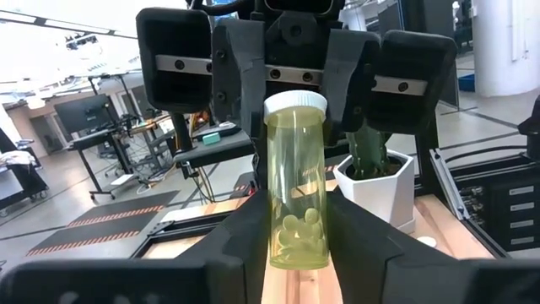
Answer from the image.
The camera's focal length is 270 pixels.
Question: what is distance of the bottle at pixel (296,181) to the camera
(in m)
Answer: 0.10

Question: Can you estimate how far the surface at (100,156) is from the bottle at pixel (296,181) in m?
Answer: 5.16

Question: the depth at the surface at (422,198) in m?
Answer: 0.60

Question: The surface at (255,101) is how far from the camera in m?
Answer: 0.11

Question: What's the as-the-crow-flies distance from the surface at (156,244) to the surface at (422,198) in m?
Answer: 0.67

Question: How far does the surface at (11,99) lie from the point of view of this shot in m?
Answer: 4.29

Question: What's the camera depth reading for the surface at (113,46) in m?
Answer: 4.52

